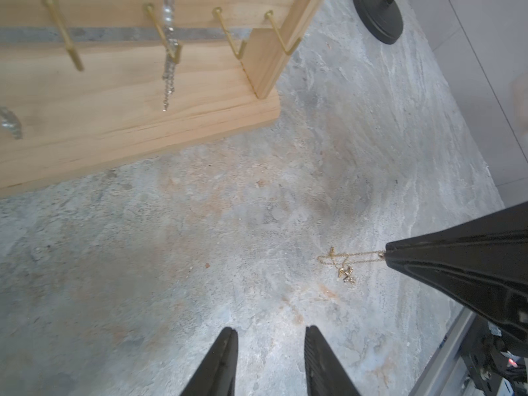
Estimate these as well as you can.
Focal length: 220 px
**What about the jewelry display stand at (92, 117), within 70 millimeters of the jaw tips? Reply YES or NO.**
NO.

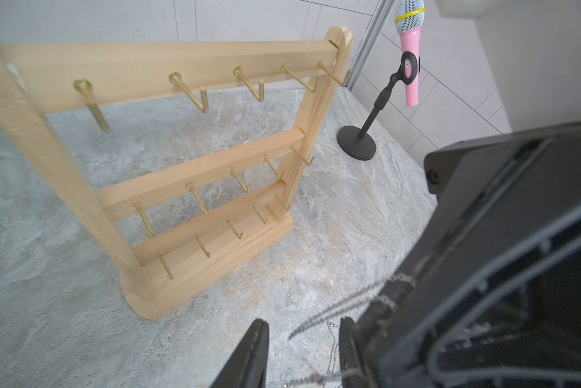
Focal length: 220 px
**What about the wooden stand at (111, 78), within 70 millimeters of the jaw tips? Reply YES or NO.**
NO.

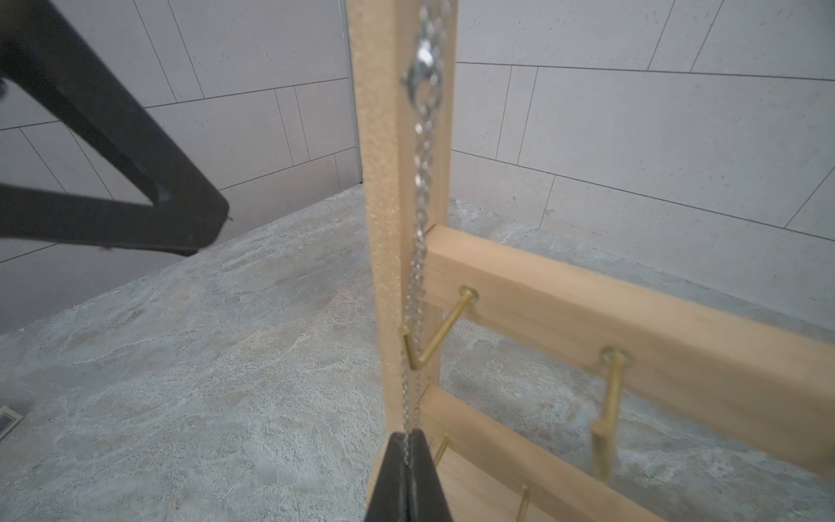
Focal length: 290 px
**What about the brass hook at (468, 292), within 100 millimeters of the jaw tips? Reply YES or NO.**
YES.

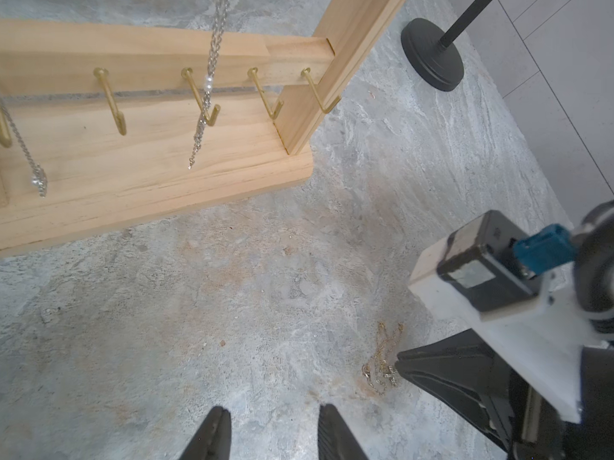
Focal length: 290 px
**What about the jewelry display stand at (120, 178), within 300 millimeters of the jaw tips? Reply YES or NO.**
YES.

